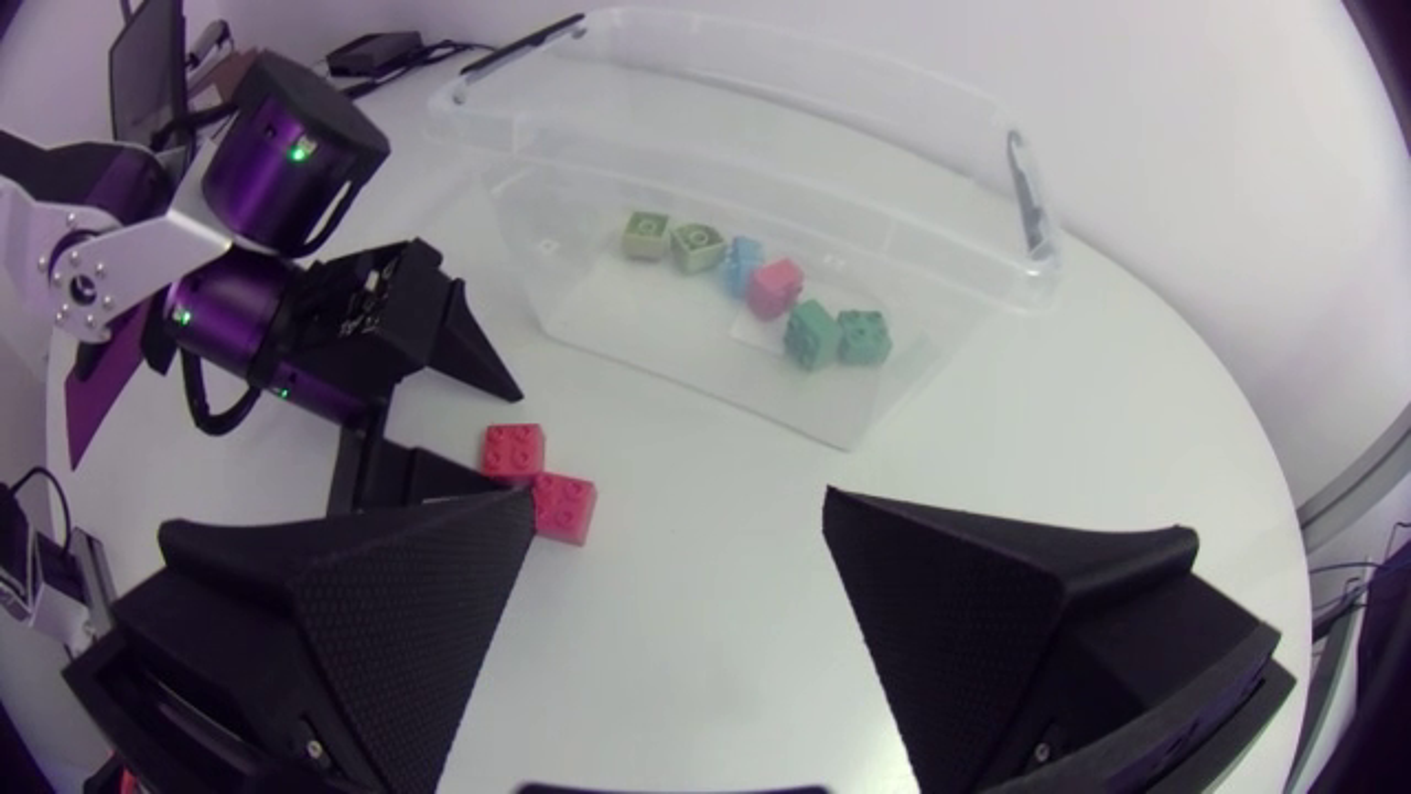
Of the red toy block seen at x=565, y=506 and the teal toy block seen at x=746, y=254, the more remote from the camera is the red toy block.
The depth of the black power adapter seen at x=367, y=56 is 25.9 inches.
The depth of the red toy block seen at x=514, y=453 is 10.2 inches.
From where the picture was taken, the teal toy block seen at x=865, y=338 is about 8.0 inches away.
